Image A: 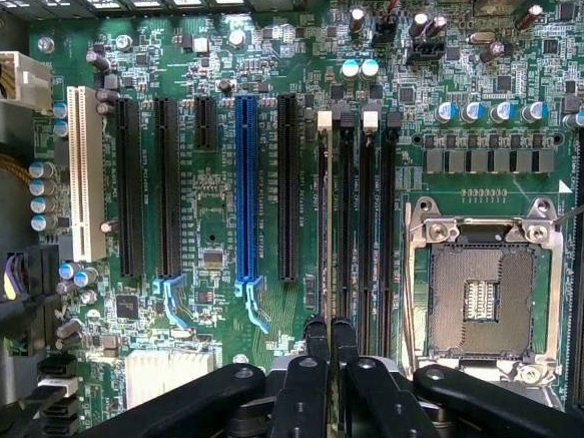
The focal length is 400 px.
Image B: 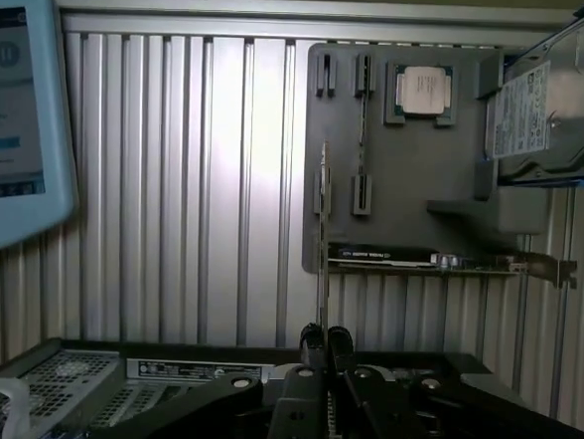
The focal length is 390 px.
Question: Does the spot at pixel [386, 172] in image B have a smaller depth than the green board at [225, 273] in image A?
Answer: No

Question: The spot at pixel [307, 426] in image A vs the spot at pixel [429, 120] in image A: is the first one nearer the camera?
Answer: Yes

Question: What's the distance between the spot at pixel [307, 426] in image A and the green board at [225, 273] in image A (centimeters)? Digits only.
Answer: 13.3

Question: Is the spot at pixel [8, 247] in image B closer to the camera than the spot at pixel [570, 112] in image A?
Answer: No

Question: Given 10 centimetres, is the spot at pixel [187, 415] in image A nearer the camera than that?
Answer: Yes

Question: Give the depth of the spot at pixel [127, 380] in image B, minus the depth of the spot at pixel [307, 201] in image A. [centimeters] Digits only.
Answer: 16.8

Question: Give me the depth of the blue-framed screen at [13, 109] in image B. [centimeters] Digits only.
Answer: 34.2

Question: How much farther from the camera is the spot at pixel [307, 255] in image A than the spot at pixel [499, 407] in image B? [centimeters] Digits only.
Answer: 11.2

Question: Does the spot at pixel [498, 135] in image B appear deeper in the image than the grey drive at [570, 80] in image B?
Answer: Yes

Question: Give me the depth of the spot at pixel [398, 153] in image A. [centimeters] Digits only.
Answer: 19.3

